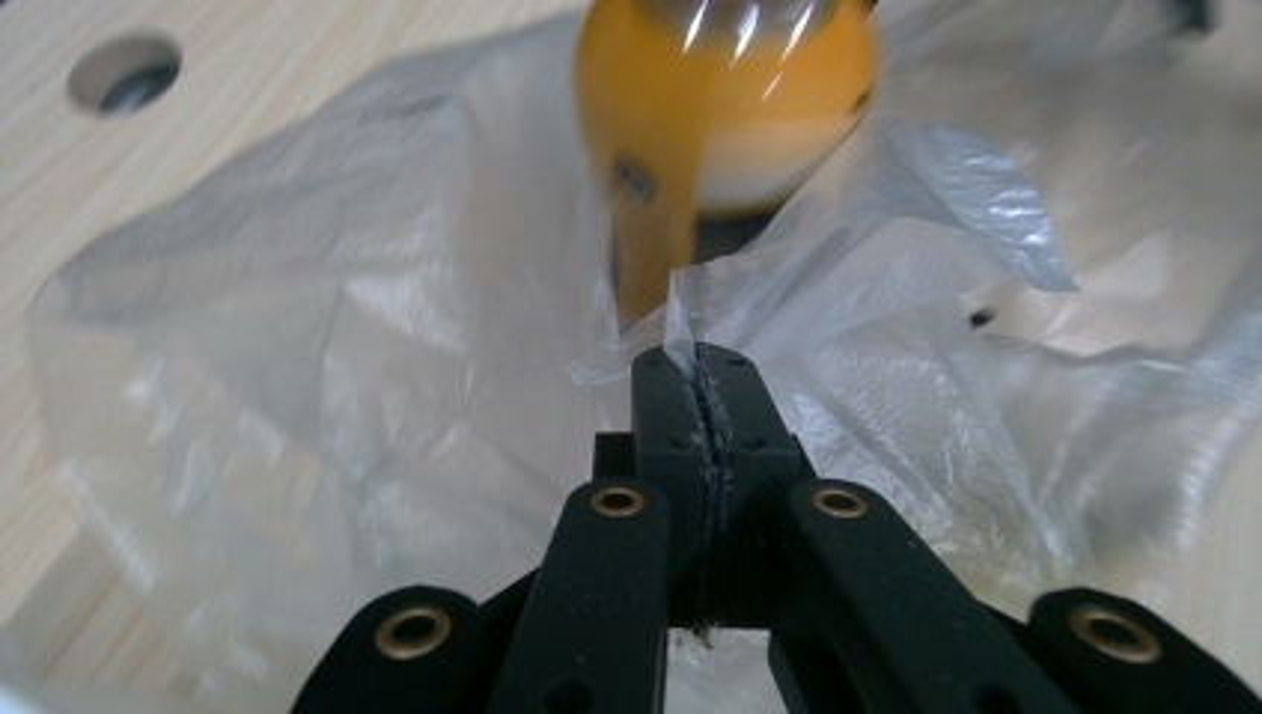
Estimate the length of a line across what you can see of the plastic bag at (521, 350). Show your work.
Actual span ≈ 39.4 cm
Opposite edges: (48, 415), (1124, 268)
Span in the image = √((1124 − 48)² + (415 − 268)²) = 1086 px
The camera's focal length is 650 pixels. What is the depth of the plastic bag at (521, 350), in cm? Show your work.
Depth = focal length × actual span / span in the image = 650 × 39.4 / 1086 = 23.6 cm
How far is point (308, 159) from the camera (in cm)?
26.8
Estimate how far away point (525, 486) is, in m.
0.213
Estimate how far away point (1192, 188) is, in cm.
25.5
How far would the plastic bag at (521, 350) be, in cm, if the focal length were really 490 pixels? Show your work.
Depth = focal length × actual span / span in the image = 490 × 39.4 / 1086 = 17.8 cm
